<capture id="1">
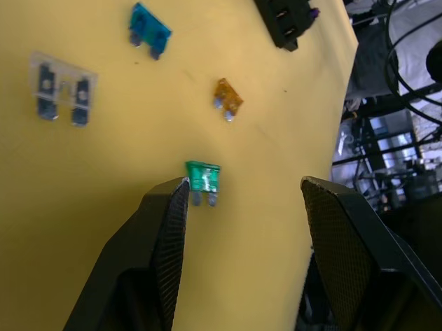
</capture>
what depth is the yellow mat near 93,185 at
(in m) Its depth is about 0.086 m.
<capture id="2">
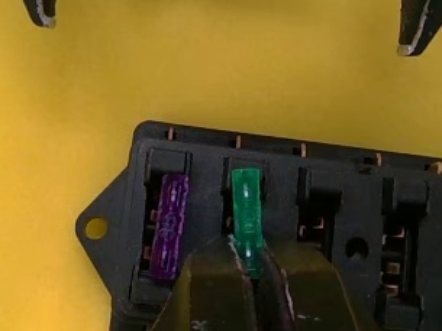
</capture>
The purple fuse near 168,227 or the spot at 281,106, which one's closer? The nearer one is the purple fuse near 168,227.
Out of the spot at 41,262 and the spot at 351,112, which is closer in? the spot at 41,262
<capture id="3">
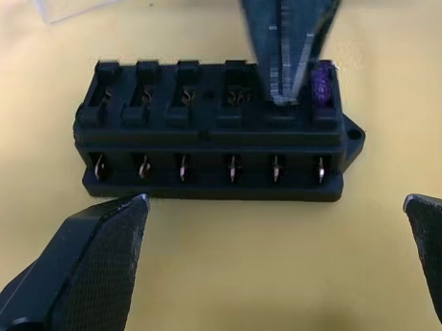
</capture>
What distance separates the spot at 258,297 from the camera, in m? Around 0.117 m.
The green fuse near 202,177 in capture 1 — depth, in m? Around 0.123 m.
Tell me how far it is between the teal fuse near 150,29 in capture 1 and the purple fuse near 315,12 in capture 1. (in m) Estimated: 0.172 m.
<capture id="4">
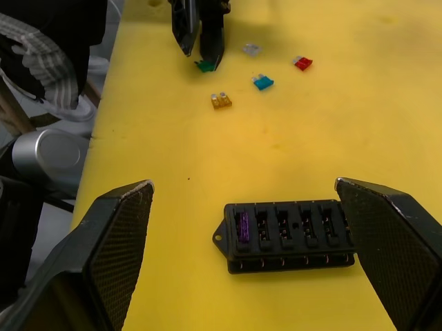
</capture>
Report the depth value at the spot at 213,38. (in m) It's about 0.311 m away.
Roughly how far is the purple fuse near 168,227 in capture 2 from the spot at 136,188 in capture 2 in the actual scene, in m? Best guess: 0.011 m.
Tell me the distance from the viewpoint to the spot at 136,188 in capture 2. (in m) It's roughly 0.112 m from the lens.
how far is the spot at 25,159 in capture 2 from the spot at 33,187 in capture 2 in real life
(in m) That's roughly 0.007 m.
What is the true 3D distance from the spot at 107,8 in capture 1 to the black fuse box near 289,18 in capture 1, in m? Looks like 0.161 m.
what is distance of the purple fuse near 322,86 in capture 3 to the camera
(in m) I'd estimate 0.121 m.
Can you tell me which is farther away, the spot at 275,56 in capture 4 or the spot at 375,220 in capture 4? My answer is the spot at 275,56 in capture 4.
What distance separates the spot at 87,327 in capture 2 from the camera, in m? Its depth is about 0.125 m.
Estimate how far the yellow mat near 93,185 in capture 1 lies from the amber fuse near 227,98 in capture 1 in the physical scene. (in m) Just about 0.091 m.
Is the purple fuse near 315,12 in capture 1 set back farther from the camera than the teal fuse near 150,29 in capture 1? Yes.
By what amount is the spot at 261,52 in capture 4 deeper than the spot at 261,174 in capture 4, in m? By about 0.077 m.
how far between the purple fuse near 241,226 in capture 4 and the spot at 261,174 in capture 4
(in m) I get 0.072 m.
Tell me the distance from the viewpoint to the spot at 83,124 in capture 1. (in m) About 0.088 m.
